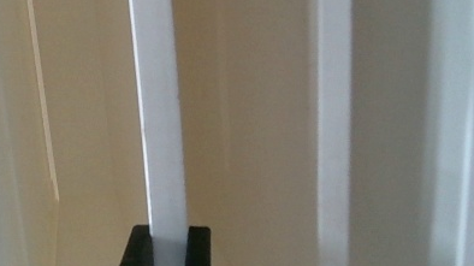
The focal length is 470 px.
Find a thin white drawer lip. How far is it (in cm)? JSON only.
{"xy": [158, 65], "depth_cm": 13.3}
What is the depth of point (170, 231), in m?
0.144
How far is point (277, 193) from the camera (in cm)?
21.6
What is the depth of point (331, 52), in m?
0.162
